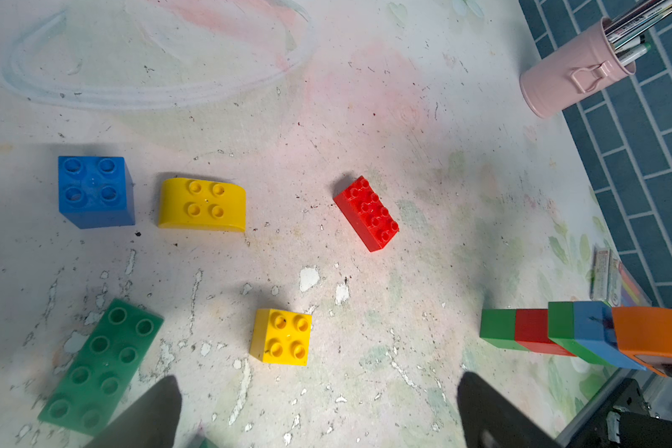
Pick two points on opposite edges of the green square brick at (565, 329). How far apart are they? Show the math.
True span: about 6.0 cm
Edge pixels: (549, 302), (585, 361)
Span in the image = sqrt((585 - 549)^2 + (361 - 302)^2) = 69 px
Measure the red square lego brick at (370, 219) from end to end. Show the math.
True span: about 6.2 cm
Edge pixels: (348, 187), (387, 243)
Span in the image = sqrt((387 - 348)^2 + (243 - 187)^2) = 68 px
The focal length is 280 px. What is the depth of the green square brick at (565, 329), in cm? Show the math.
Distance = focal length * true span / span in the image = 280 * 6.0 / 69 = 24.3 cm
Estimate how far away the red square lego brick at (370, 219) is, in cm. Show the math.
Distance = focal length * true span / span in the image = 280 * 6.2 / 68 = 25.5 cm
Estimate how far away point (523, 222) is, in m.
0.41
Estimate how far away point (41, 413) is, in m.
0.16
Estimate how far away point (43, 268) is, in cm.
17.6
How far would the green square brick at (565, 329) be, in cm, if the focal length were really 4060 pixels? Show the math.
Distance = focal length * true span / span in the image = 4060 * 6.0 / 69 = 353.0 cm
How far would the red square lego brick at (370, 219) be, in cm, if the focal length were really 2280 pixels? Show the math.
Distance = focal length * true span / span in the image = 2280 * 6.2 / 68 = 207.9 cm
